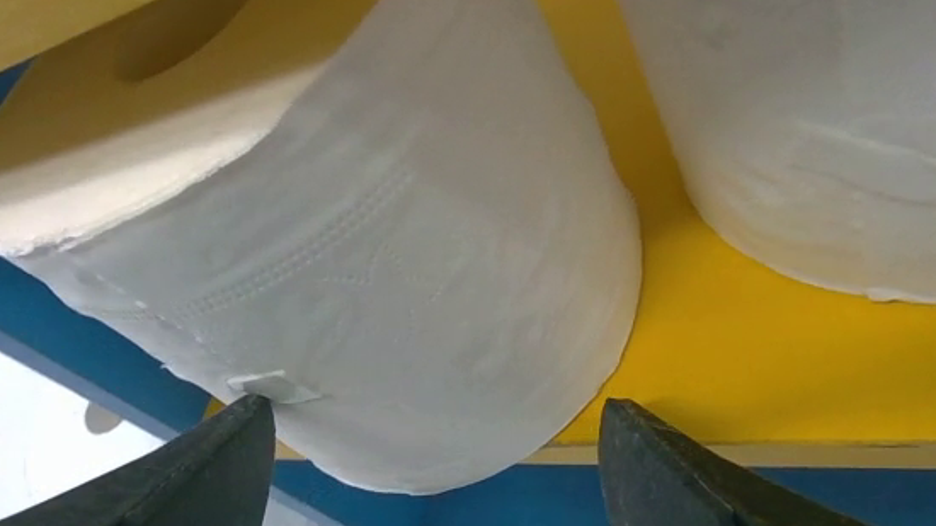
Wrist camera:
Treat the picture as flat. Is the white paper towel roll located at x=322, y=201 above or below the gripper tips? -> In the picture, the white paper towel roll located at x=322, y=201 is above the gripper tips.
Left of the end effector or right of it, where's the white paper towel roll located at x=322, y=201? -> Should be left.
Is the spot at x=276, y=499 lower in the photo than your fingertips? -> Yes.
